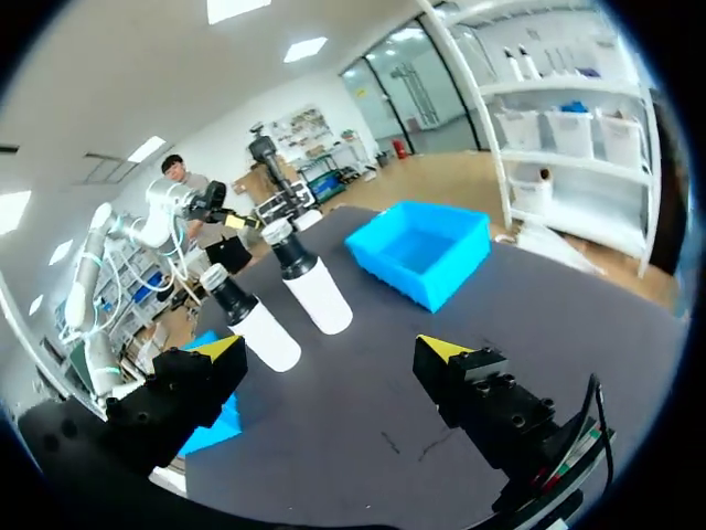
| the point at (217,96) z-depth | 267 cm |
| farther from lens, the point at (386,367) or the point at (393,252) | The point at (393,252) |
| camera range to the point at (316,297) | 34 cm |
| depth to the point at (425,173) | 304 cm |
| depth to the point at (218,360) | 8 cm |
